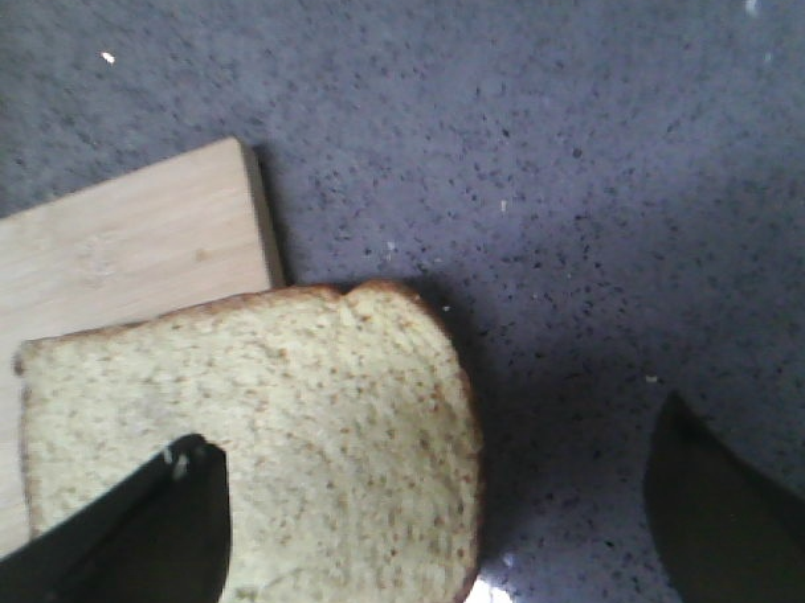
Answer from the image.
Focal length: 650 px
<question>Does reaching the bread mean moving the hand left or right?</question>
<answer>Left</answer>
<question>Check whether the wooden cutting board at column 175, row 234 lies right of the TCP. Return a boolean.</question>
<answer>False</answer>
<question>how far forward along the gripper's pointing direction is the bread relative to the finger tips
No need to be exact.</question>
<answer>78 millimeters</answer>
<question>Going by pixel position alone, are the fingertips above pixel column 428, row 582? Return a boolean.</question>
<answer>True</answer>
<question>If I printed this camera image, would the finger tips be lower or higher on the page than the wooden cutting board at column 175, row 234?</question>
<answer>Lower</answer>
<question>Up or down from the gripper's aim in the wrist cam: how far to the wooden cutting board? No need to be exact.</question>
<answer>Up 8 millimeters</answer>
